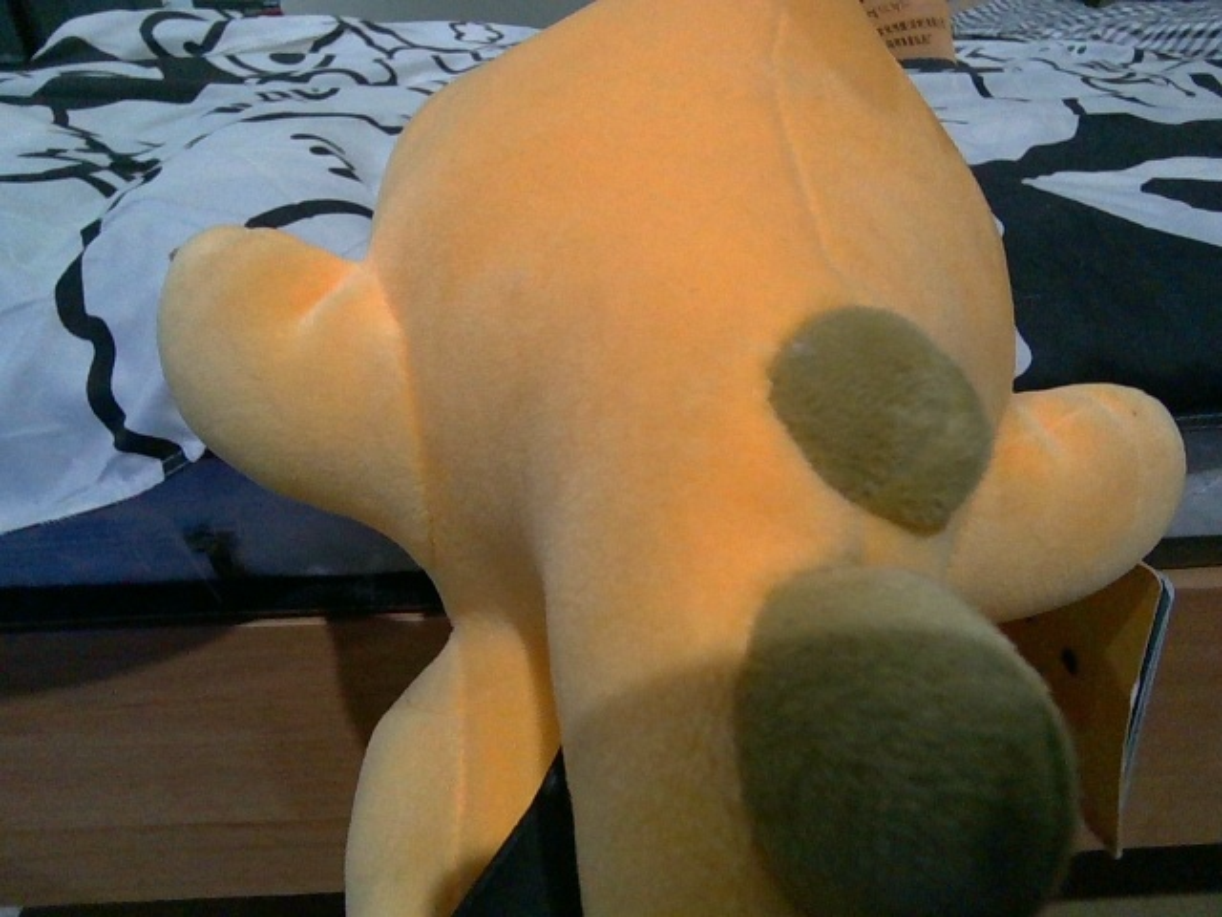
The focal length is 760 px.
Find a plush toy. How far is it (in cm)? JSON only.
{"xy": [659, 363], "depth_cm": 7.1}
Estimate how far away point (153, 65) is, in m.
0.686
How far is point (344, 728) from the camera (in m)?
0.300
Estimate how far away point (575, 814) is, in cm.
6.8
